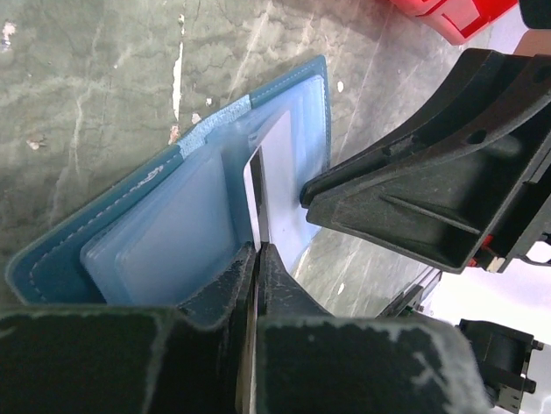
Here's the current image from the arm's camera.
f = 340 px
### Distance of point [527, 277] from camera < 130 cm? Answer yes or no.
Yes

### Okay, point [205, 53] versus point [91, 229]: which one's closer to the camera? Answer in a sentence.
I'd say point [91, 229].

### I'd like to know the distance between point [91, 229] and point [220, 77]. (Unit: centimetres) Tell me briefly.
Roughly 7.3 cm.

### Estimate the distance from the camera to point [426, 17]. (Unit: centimetres) Tell me briefly.
About 20.8 cm from the camera.

### Which object lies further away from the lens, point [468, 107] or point [220, 77]? Answer in a sentence.
I think point [468, 107].

### How far is point [456, 294] from me, looking through this camera (centimetres)? Answer in a sentence.
Its depth is about 68.6 cm.

